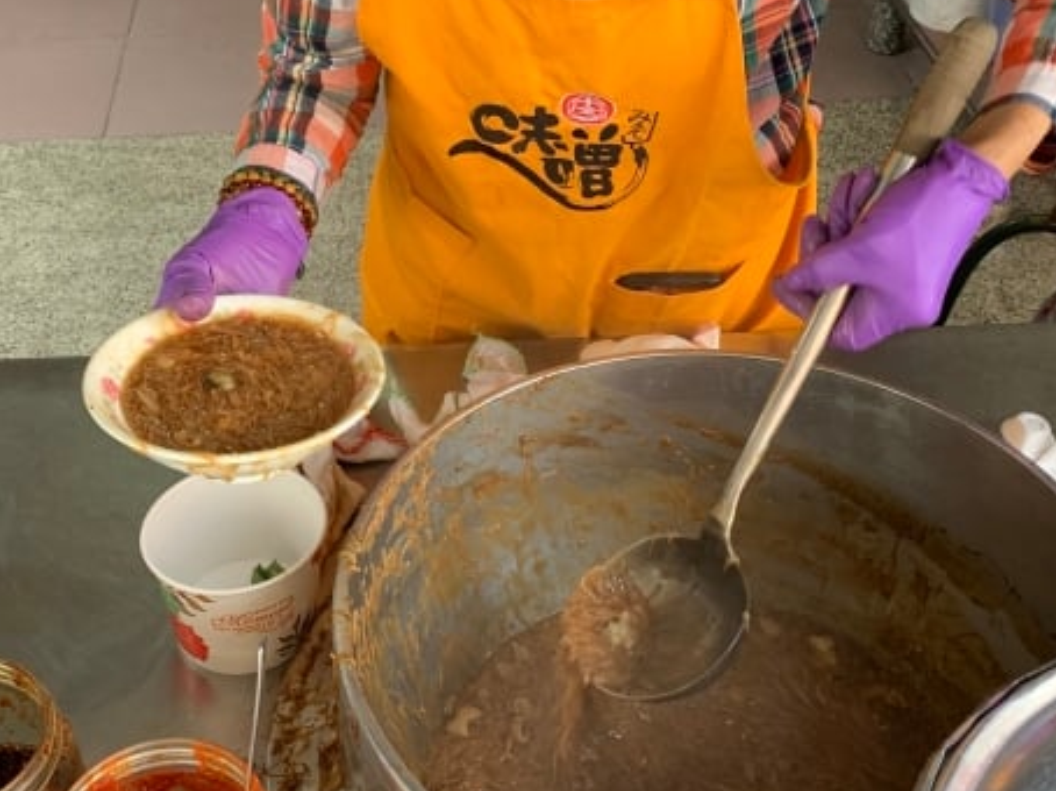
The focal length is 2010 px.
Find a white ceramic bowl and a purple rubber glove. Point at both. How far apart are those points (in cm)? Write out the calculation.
White ceramic bowl: pixel (224, 310), depth: about 122.6 cm
Purple rubber glove: pixel (892, 245), depth: about 120.8 cm
Offset across the image: about 40.6 cm
Depth offset = 122.6 - 120.8 = 1.8 cm
Distance = sqrt(offset across the image^2 + depth offset^2) = sqrt(40.6^2 + 1.8^2) = 40.6 cm
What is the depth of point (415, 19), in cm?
137.0
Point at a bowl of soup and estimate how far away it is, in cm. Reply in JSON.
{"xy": [233, 385], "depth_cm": 117.3}
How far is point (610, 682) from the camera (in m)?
1.17
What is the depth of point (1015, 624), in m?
1.13
